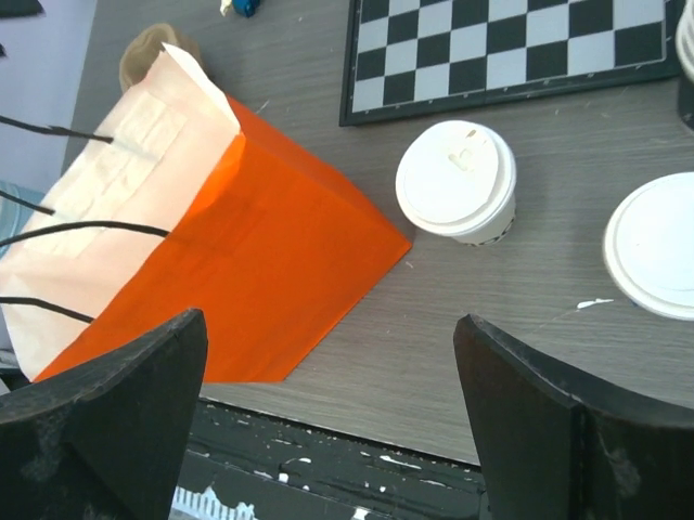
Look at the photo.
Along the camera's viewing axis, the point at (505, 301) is 42.8cm out.
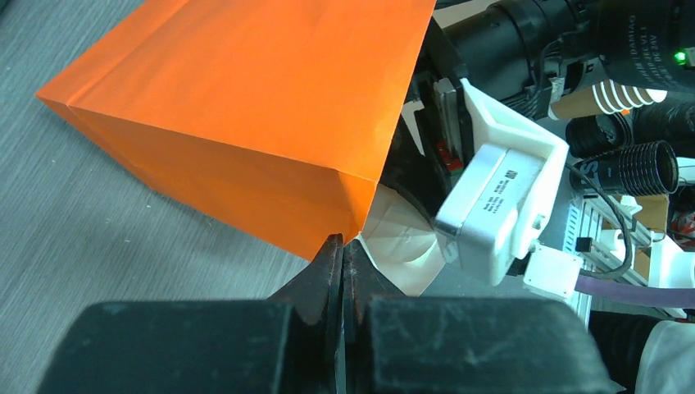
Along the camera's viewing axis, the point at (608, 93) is 56.9cm out.
